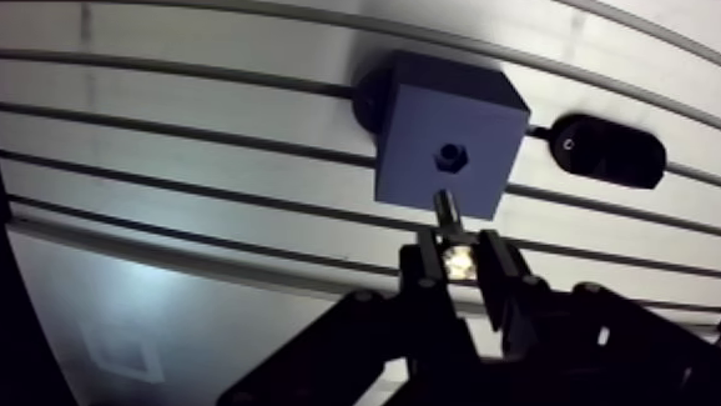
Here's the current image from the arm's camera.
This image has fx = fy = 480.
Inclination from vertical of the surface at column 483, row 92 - 1°
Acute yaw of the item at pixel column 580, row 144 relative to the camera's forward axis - 90°
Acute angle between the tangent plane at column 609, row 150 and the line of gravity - 64°
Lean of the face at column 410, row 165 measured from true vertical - 89°
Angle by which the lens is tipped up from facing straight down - 34°
